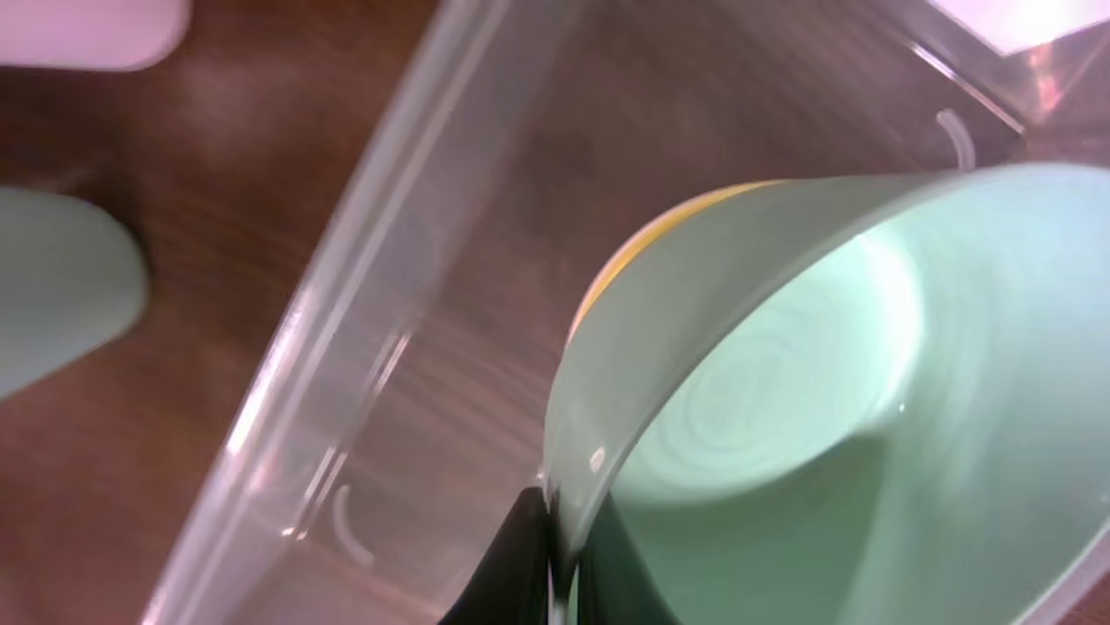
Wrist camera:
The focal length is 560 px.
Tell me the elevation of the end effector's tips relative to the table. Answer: 5.1 inches
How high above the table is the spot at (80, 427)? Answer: 0.0 inches
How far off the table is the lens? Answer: 8.4 inches
